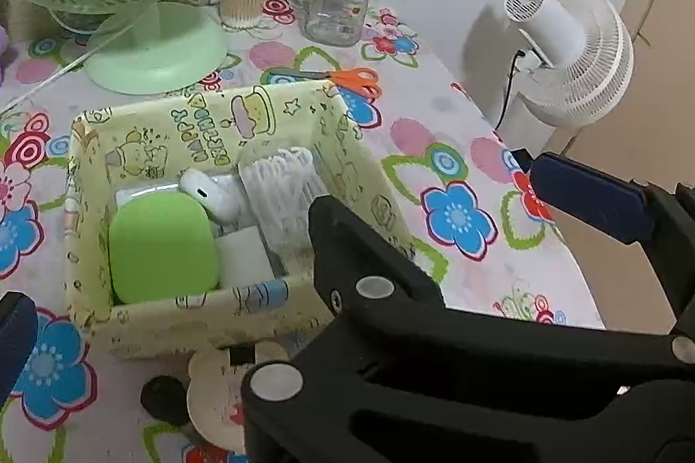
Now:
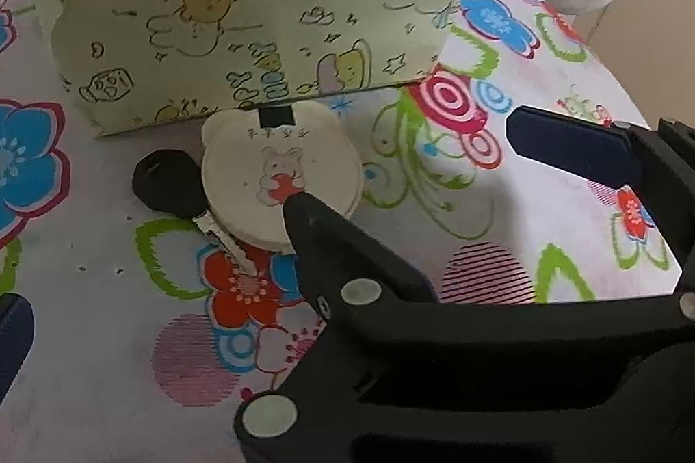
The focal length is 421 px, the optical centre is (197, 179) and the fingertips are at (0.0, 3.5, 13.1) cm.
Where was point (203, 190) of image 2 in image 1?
[187, 409]
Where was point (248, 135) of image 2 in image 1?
[220, 371]
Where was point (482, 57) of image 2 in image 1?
[432, 269]
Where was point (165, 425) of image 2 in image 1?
out of view
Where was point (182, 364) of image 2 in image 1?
out of view
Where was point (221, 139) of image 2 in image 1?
[201, 373]
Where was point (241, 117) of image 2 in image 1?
[217, 356]
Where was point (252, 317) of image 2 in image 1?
out of view
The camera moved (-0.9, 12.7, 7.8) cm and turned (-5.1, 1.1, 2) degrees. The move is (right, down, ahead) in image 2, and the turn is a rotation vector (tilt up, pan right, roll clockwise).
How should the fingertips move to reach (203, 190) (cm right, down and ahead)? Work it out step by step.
Same point in image 1: (187, 409)
Lens distortion: too large to triangulate
Estimated depth ≈ 19.0 cm
Right of the camera = (x - centre x) * depth / focal length = (203 - 197) * 19.0 / 421 = 0.3 cm
Down from the camera = (y - centre y) * depth / focal length = (190 - 179) * 19.0 / 421 = 0.5 cm
From the fingertips = (right, down, depth) - fingertips = (0.3, 0.5, 19.0) - (0.0, 3.5, 13.1) = (0.3, -3.0, 5.9) cm
Between the fingers? no
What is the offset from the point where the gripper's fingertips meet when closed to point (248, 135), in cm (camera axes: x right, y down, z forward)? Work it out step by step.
Same point in image 1: (220, 371)
Lens distortion: too large to triangulate
Estimated depth ≈ 20.0 cm
Right of the camera = (x - centre x) * depth / focal length = (248 - 197) * 20.0 / 421 = 2.4 cm
Down from the camera = (y - centre y) * depth / focal length = (135 - 179) * 20.0 / 421 = -2.1 cm
From the fingertips = (right, down, depth) - fingertips = (2.4, -2.1, 20.0) - (0.0, 3.5, 13.1) = (2.4, -5.6, 6.9) cm
Between the fingers? no
